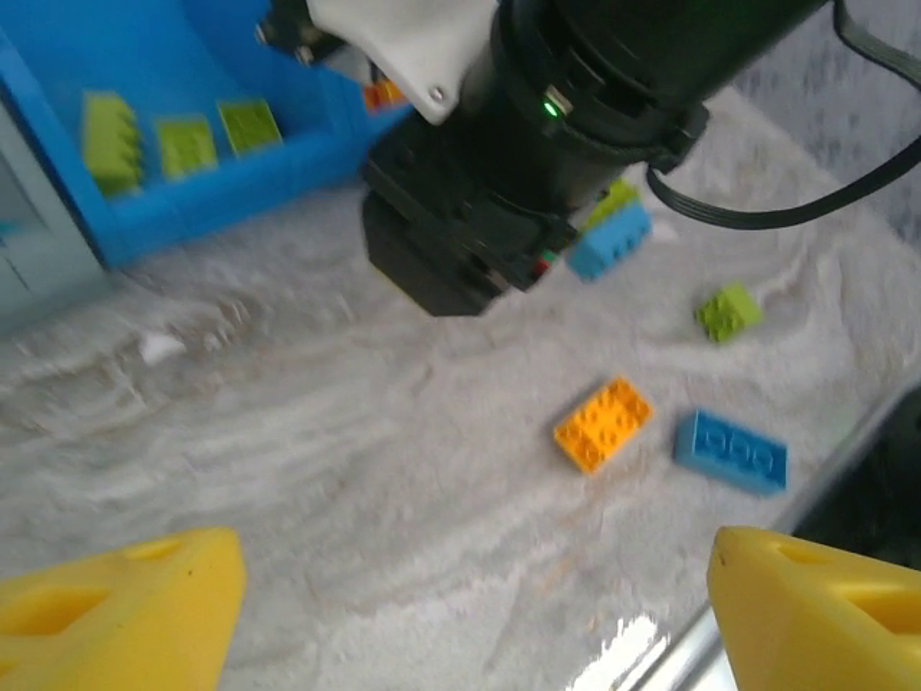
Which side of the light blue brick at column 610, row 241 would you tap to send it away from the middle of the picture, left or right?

left

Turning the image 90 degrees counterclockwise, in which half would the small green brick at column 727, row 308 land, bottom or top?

top

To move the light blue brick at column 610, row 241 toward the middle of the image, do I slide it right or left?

left

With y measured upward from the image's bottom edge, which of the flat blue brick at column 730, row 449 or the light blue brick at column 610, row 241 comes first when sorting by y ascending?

the flat blue brick

